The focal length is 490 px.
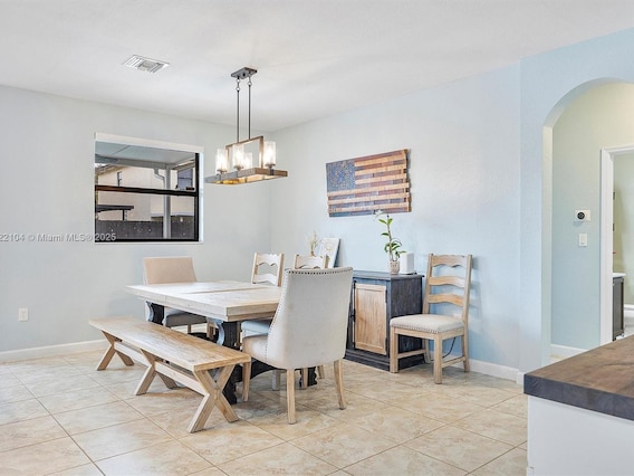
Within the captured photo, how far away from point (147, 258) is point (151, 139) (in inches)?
56.8

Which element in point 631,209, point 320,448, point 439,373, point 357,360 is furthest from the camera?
point 631,209

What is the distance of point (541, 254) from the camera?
3.54 meters

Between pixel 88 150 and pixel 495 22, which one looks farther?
pixel 88 150

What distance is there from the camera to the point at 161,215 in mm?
5555

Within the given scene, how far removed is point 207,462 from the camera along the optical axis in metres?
2.36

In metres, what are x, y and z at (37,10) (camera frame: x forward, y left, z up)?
(2.93, 1.66, 1.35)

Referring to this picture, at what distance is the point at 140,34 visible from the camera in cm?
324

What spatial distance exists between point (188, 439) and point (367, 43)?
2.74 metres

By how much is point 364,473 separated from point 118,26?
2.97 metres

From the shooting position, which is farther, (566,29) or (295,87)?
(295,87)

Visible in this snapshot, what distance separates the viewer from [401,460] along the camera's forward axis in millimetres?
2355

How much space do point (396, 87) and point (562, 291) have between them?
242 cm

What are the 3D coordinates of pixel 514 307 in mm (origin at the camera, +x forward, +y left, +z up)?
(3753, -1542, -546)

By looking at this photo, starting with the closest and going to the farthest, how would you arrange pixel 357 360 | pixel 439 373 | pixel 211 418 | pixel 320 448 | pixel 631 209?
1. pixel 320 448
2. pixel 211 418
3. pixel 439 373
4. pixel 357 360
5. pixel 631 209

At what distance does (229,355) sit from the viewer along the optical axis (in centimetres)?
279

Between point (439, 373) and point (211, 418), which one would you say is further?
point (439, 373)

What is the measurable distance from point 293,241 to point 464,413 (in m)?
3.38

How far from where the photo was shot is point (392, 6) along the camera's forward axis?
2.81 meters

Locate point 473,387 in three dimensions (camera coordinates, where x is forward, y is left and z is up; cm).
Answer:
(357, -116, -111)

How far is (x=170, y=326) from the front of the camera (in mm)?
4280

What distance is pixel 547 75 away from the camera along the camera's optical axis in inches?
138

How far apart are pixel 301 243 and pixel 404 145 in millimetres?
1860
